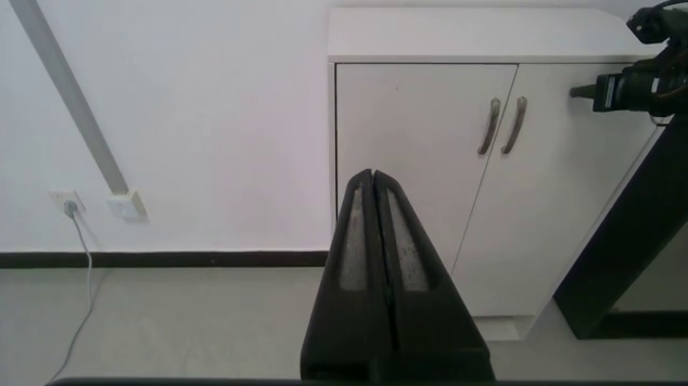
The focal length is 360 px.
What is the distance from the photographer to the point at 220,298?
118.5 centimetres

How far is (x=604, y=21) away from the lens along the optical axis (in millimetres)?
682

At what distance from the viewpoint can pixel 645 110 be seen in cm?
47.9

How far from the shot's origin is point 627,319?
1048 mm

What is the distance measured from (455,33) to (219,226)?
903 mm

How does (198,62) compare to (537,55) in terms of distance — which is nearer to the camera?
(537,55)

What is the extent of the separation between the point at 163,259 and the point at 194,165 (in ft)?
1.478

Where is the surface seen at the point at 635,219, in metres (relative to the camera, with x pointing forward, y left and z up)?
(0.839, -0.699, -0.064)

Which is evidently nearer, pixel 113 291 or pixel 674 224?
pixel 674 224

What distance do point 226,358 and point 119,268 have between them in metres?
0.560

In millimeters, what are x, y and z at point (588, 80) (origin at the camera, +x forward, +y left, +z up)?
(551, -383, 176)

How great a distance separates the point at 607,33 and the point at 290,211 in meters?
0.886

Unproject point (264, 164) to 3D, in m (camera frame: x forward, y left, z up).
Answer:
(1.008, 0.229, 0.082)

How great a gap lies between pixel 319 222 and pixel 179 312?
0.546m

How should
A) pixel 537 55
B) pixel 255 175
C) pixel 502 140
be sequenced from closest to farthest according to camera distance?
pixel 537 55 → pixel 502 140 → pixel 255 175

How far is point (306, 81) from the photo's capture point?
85.7 centimetres

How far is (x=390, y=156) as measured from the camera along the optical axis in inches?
24.66

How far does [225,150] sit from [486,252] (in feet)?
2.375

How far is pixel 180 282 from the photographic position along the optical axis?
4.032 ft

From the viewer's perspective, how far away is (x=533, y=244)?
0.792 m

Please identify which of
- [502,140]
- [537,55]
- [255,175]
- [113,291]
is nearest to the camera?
[537,55]

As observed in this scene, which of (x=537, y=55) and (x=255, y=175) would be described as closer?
(x=537, y=55)

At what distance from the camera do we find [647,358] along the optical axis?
41.70 inches
